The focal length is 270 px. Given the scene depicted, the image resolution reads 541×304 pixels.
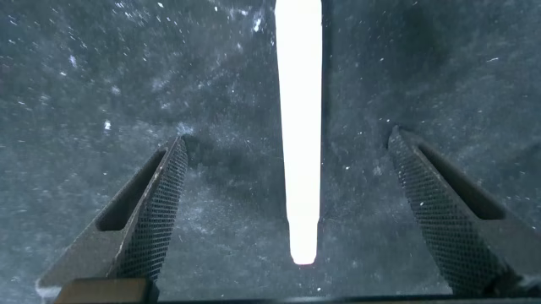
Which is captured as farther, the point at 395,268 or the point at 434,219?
the point at 395,268

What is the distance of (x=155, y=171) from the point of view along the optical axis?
96 millimetres

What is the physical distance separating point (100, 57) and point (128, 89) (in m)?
0.02

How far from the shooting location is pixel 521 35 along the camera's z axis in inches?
4.07

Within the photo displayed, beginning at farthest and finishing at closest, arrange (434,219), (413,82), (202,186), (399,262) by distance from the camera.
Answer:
(399,262)
(202,186)
(413,82)
(434,219)

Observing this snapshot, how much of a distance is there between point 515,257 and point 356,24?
8.6 centimetres

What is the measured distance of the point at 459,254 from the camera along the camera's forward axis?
0.254ft

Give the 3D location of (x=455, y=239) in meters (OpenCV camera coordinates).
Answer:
(0.055, 0.026, 0.079)

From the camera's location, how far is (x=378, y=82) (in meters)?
0.11

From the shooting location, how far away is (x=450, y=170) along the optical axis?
90 millimetres

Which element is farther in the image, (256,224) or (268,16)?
(256,224)

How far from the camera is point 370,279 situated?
16.1 centimetres

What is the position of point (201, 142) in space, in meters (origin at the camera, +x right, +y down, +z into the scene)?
(-0.029, -0.004, 0.124)

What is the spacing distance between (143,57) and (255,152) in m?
0.06

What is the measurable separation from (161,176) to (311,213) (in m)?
0.07

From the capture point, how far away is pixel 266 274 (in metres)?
0.16

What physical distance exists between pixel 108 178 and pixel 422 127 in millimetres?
149

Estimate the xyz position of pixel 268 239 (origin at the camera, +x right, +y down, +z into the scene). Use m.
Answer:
(0.002, 0.048, 0.149)

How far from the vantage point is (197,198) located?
0.14m

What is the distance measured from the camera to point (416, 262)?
0.15 m

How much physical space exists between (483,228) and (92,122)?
0.15 metres

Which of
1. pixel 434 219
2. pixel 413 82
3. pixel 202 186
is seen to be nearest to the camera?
pixel 434 219

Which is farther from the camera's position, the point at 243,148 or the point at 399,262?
the point at 399,262
